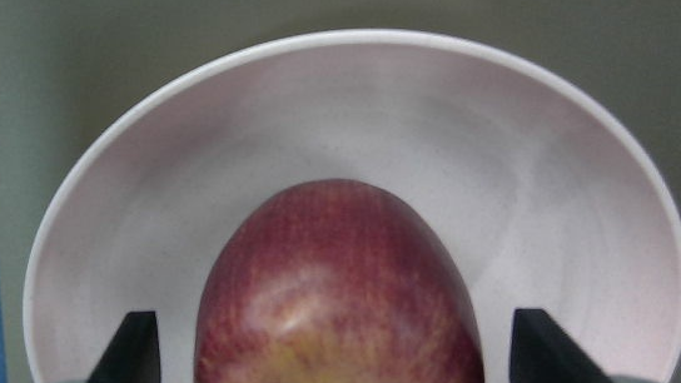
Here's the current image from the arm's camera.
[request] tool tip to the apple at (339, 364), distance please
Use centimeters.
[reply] 4.0
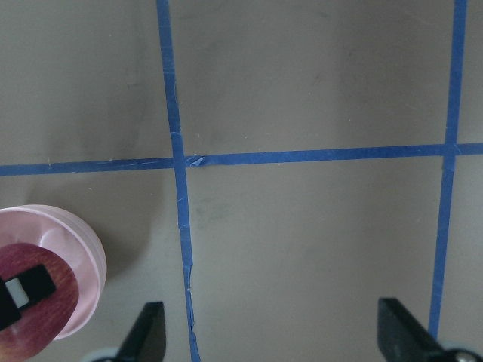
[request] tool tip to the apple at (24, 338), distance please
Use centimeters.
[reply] 17.0
